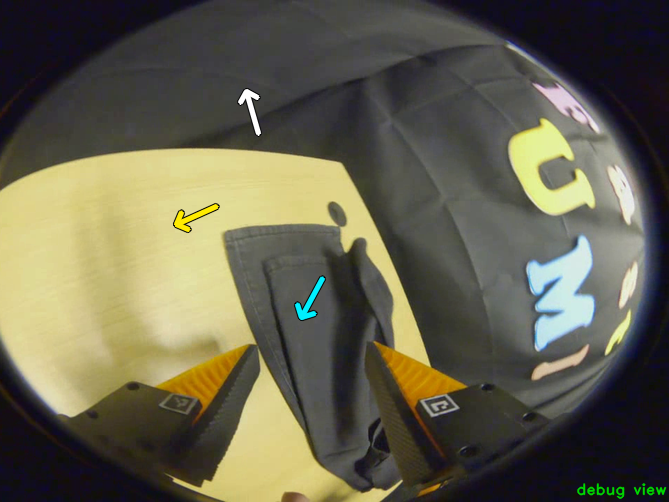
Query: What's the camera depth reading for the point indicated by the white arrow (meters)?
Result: 0.588
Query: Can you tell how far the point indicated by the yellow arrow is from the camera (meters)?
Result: 0.209
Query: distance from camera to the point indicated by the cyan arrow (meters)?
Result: 0.288
